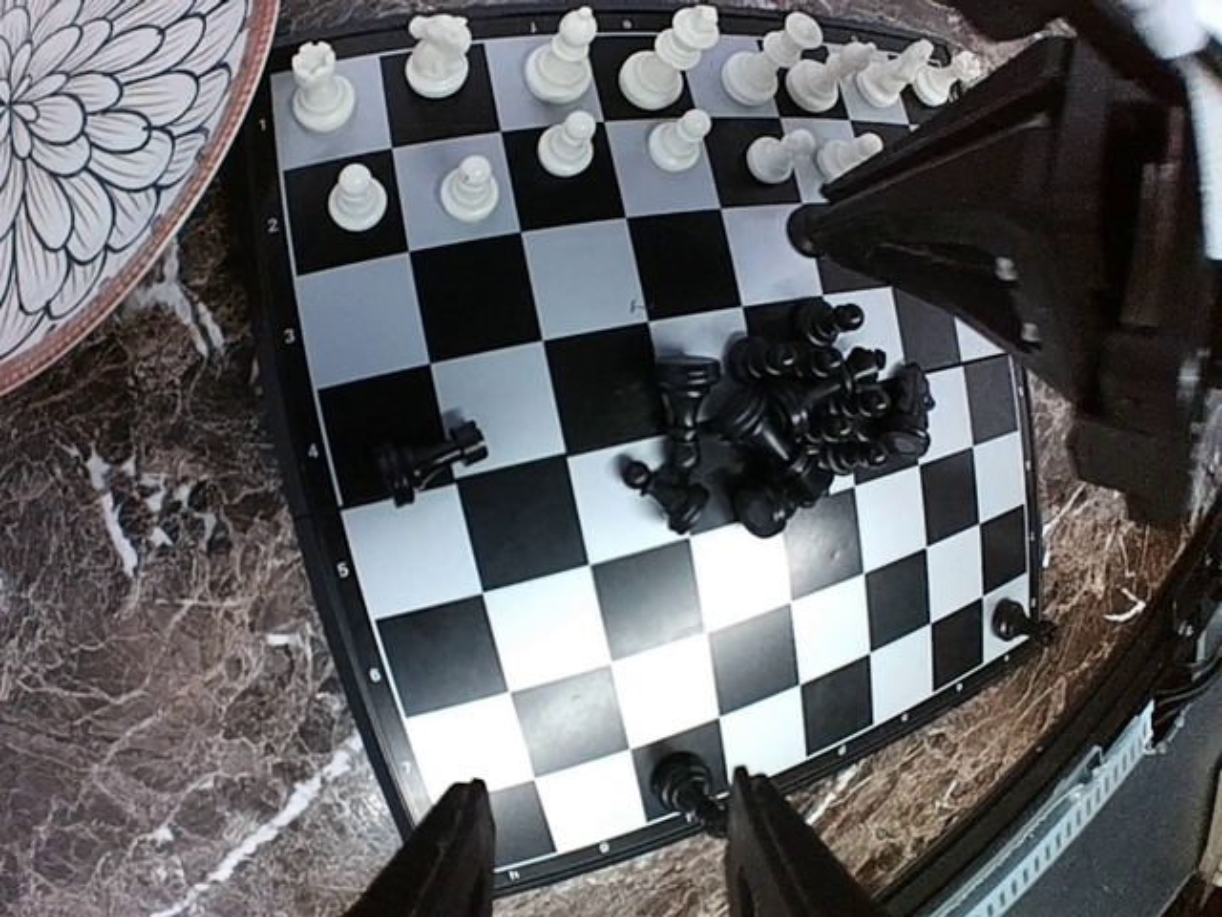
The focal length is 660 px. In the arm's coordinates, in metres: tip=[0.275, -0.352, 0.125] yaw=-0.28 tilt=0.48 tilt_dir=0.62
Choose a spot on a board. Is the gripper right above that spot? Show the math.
Board: at (531, 639)
Spot straight below the gripper: (507, 638)
Offset right in the image ≈ 0.007 m
Offset up in the image ≈ 0.000 m
Image right, in the arm's axes = (cos(yaw), sin(yaw)) = (cos(-0.28), sin(-0.28)) = (0.961, -0.276)
Image up, in the arm's axes = (-sin(yaw), cos(yaw)) = (0.276, 0.961)
Move = offset right × image right + offset up × image up = 0.007 × (0.961, -0.276) + 0.000 × (0.276, 0.961) = (0.007, -0.002) m
New position = tip + move = (0.275, -0.352) + (0.007, -0.002) = (0.282, -0.354) m
Length of the move = √(0.007² + (-0.002)²) = 0.007 m
Lined up (within 0.02 m)? 0.007 < 0.02, so yes
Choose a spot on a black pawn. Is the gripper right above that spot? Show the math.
Black pawn: at (680, 501)
Spot straight below the gripper: (507, 638)
Offset right in the image ≈ 0.047 m
Offset up in the image ≈ 0.039 m
Image right, in the arm's axes = (cos(yaw), sin(yaw)) = (cos(-0.28), sin(-0.28)) = (0.961, -0.276)
Image up, in the arm's axes = (-sin(yaw), cos(yaw)) = (0.276, 0.961)
Move = offset right × image right + offset up × image up = 0.047 × (0.961, -0.276) + 0.039 × (0.276, 0.961) = (0.056, 0.025) m
New position = tip + move = (0.275, -0.352) + (0.056, 0.025) = (0.331, -0.327) m
Length of the move = √(0.056² + 0.025²) = 0.061 m
Lined up (within 0.02 m)? 0.061 ≥ 0.02, so no
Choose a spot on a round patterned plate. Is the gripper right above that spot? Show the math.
Round patterned plate: at (125, 94)
Spot straight below the gripper: (507, 638)
Offset right in the image ≈ -0.120 m
Offset up in the image ≈ 0.168 m
Image right, in the arm's axes = (cos(yaw), sin(yaw)) = (cos(-0.28), sin(-0.28)) = (0.961, -0.276)
Image up, in the arm's axes = (-sin(yaw), cos(yaw)) = (0.276, 0.961)
Move = offset right × image right + offset up × image up = -0.120 × (0.961, -0.276) + 0.168 × (0.276, 0.961) = (-0.069, 0.195) m
New position = tip + move = (0.275, -0.352) + (-0.069, 0.195) = (0.206, -0.157) m
Length of the move = √((-0.069)² + 0.195²) = 0.207 m
Lined up (within 0.02 m)? 0.207 ≥ 0.02, so no
